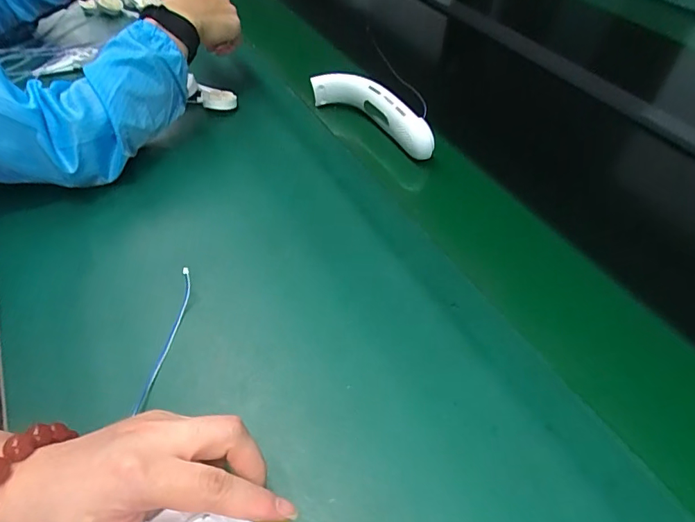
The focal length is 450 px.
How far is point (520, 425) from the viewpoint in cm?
33.6

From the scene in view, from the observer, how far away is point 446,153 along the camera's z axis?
1.773 feet

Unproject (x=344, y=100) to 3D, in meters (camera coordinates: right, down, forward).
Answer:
(-0.004, -0.221, 0.623)

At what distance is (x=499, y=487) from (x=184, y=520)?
8.16 inches

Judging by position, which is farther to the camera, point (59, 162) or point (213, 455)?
point (59, 162)

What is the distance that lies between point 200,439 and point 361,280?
0.219 metres

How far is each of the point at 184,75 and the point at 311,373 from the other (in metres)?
0.387

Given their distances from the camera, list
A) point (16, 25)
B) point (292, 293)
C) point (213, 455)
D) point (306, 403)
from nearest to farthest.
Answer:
point (213, 455), point (306, 403), point (292, 293), point (16, 25)

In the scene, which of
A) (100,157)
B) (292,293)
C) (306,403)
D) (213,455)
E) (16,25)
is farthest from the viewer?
(16,25)

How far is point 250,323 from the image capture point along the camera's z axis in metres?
0.402

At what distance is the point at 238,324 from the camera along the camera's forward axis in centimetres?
40.2

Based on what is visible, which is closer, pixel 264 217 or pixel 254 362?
pixel 254 362

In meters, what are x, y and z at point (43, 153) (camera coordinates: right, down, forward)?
(-0.296, -0.105, 0.439)

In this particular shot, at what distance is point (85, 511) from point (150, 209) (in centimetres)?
34.8

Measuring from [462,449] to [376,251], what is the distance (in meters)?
0.195

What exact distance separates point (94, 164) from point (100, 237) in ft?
0.259

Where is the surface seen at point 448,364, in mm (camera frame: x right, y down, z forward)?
(83, 85, 369)

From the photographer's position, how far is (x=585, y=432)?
0.330m

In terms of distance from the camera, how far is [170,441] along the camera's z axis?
0.789 ft

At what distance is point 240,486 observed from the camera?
232mm

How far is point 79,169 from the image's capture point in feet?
1.529

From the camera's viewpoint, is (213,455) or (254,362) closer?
(213,455)

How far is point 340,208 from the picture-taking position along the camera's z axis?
49.7 cm
